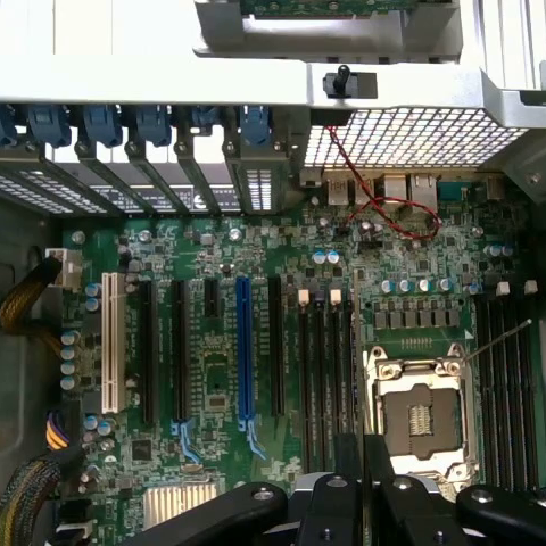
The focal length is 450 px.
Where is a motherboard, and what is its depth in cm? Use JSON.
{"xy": [234, 341], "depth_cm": 29.5}
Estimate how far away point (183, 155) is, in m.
0.193
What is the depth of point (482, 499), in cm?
9.9
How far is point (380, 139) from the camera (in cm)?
23.4
